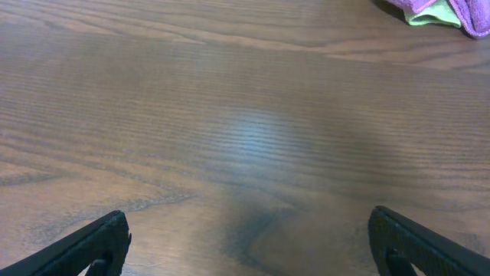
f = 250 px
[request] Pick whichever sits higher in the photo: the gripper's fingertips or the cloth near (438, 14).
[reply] The cloth near (438, 14)
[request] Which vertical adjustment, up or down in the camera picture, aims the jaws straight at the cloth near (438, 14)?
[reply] Up
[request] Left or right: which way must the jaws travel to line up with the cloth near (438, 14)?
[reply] Right
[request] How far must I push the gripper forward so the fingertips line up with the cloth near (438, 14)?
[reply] Roughly 10.4 inches
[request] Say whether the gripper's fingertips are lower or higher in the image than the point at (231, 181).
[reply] Lower
